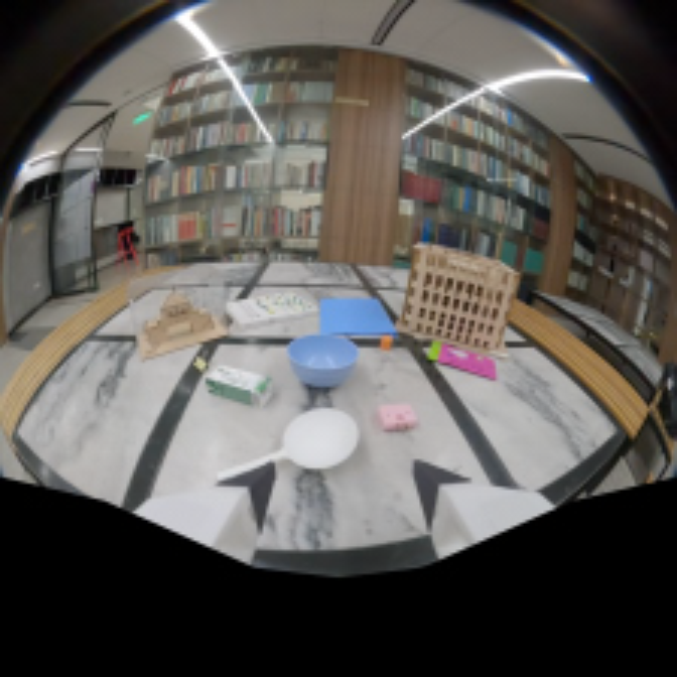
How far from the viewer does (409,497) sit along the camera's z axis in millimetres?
325

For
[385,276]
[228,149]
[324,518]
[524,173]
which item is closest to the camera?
[324,518]

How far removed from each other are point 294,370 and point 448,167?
272.2 centimetres

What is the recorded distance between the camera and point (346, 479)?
1.159 feet

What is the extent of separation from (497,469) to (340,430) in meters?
0.290

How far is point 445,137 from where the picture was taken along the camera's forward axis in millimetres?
1964

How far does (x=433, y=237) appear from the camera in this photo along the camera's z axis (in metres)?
2.441

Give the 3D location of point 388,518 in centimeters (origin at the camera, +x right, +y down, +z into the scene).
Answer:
(6.7, 24.1, 29.3)

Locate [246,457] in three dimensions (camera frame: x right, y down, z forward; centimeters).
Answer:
(-14.6, 18.6, 37.0)

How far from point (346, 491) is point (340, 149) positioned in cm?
252.9

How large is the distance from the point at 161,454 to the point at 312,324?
0.594m

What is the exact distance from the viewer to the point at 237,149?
1.891 m

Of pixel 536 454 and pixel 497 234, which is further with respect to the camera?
pixel 497 234

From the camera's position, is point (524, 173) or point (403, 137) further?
point (524, 173)

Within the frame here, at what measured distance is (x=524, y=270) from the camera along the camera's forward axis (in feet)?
8.391

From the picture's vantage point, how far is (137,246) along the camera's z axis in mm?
4012

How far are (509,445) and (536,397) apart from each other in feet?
0.800

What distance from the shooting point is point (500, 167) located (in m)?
2.013

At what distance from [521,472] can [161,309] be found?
0.940 m

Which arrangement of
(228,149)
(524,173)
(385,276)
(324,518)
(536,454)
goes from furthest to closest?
1. (524,173)
2. (228,149)
3. (385,276)
4. (536,454)
5. (324,518)

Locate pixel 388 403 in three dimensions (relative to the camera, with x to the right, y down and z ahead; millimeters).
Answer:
(101, 128, 519)

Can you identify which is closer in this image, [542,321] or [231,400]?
[231,400]

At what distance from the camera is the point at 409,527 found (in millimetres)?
278
